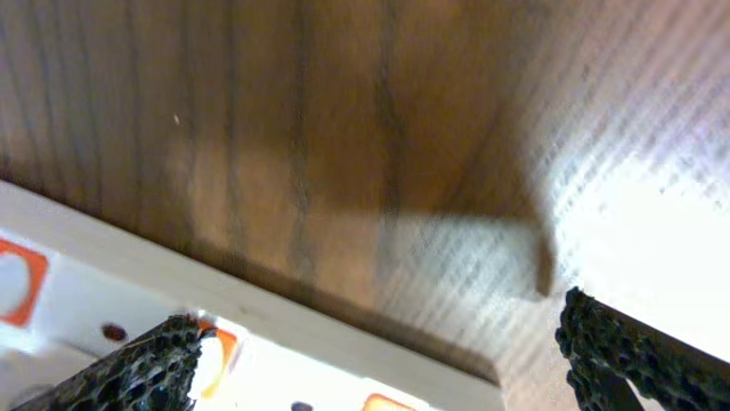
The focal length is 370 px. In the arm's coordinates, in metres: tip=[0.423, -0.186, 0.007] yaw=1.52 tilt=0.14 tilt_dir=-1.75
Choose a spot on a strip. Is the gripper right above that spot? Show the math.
Strip: at (285, 354)
Going straight down, the gripper lands at: (369, 300)
Offset right in the picture ≈ -0.020 m
Offset up in the picture ≈ -0.005 m
Picture right, in the arm's axes = (cos(yaw), sin(yaw)) = (cos(1.52), sin(1.52)) = (0.051, 0.999)
Picture up, in the arm's axes = (-sin(yaw), cos(yaw)) = (-0.999, 0.051)
Move = offset right × picture right + offset up × picture up = -0.020 × (0.051, 0.999) + (-0.005) × (-0.999, 0.051) = (0.004, -0.020) m
Target = tip + move = (0.423, -0.186) + (0.004, -0.020) = (0.427, -0.206) m
Length of the move = √(0.004² + (-0.020)²) = 0.02040 m
Lined up (within 0.02 m)? 0.02040 ≥ 0.02, so no
